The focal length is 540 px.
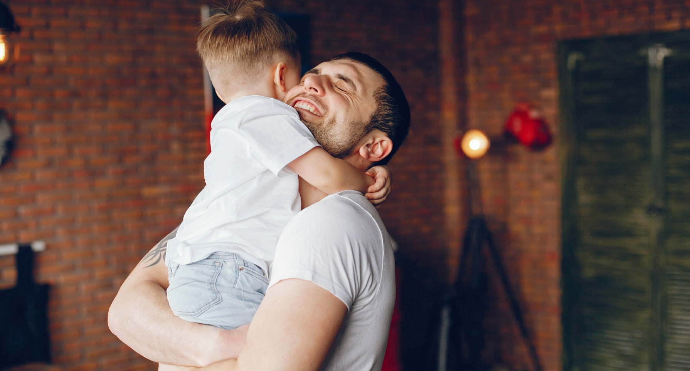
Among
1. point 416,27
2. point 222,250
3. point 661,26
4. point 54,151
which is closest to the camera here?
point 222,250

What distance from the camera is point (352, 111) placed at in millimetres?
1288

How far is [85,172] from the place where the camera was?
128 inches

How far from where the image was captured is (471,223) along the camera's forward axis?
14.4 feet

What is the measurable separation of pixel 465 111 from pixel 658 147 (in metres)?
1.57

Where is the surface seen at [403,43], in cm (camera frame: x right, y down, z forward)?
(49, -119, 454)

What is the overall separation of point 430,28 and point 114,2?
261 centimetres

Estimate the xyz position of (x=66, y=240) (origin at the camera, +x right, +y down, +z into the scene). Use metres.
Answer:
(-1.65, 0.33, 3.20)

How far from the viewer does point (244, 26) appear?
137 cm

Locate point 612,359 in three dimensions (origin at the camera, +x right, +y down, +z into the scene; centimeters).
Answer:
(201, 131, 407)

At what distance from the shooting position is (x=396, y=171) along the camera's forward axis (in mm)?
4520

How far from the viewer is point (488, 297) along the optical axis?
468 cm

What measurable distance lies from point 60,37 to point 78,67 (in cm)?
18

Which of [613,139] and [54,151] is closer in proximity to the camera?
[54,151]

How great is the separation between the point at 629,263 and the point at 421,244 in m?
1.60

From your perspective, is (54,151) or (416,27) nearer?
(54,151)

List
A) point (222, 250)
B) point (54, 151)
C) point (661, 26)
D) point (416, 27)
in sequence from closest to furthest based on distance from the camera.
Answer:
1. point (222, 250)
2. point (54, 151)
3. point (661, 26)
4. point (416, 27)

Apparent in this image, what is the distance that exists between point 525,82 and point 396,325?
7.30 ft

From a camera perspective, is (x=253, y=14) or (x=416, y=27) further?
(x=416, y=27)

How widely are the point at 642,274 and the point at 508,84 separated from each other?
1784mm

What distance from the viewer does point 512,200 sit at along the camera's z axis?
4.56 m

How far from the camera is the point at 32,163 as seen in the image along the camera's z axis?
10.2ft

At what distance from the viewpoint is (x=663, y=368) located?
151 inches
